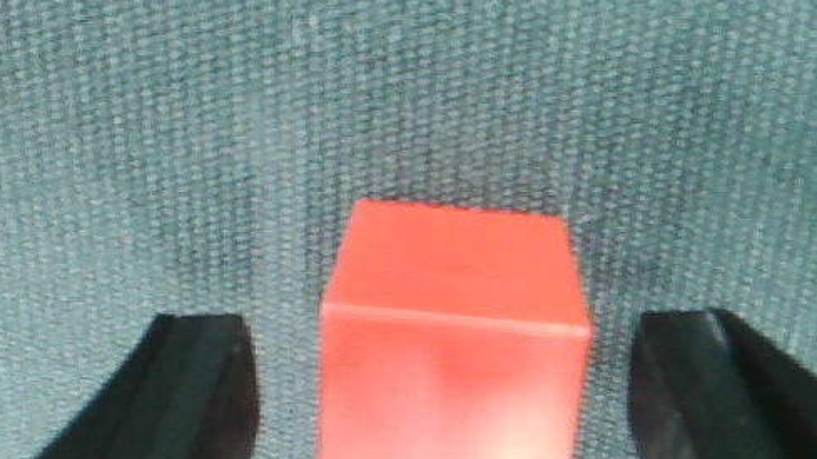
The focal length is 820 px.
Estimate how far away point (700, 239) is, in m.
0.129
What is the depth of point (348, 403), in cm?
10.5
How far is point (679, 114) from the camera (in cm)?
12.2
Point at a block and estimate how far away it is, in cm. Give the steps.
Pixel: (453, 366)
Edge pixels: (319, 358), (584, 382)
Apparent size = √((584 − 319)² + (382 − 358)²) = 266 px
Physical size ≈ 3.3 cm
Distance from the camera = focal length × physical size ÷ apparent size = 820 × 3.3 ÷ 266 = 10.2 cm
